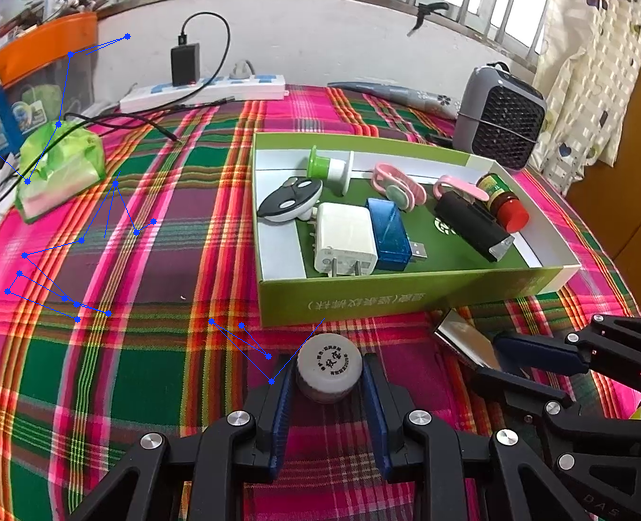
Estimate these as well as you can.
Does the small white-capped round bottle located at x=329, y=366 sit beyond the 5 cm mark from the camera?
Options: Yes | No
Yes
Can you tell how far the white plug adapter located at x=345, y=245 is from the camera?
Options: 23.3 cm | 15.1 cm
15.1 cm
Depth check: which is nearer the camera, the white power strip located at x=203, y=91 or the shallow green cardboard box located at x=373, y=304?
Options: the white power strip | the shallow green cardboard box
the shallow green cardboard box
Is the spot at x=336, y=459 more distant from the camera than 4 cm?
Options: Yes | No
Yes
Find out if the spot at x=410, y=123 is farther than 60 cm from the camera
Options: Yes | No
No
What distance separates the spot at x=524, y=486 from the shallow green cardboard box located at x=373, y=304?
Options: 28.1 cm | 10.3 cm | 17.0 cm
10.3 cm
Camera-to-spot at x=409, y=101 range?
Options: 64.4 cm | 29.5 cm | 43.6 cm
43.6 cm
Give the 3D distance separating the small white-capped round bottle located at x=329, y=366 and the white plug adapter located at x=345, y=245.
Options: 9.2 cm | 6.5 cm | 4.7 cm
6.5 cm
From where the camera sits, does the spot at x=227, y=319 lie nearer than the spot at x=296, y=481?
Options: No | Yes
No
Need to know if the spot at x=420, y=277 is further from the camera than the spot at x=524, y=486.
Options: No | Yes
Yes
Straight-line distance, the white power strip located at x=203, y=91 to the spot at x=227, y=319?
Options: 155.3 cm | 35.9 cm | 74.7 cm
35.9 cm
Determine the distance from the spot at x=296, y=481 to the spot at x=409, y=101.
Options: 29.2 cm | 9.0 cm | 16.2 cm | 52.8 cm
52.8 cm
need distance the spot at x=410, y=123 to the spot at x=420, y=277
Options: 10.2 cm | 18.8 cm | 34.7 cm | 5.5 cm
34.7 cm
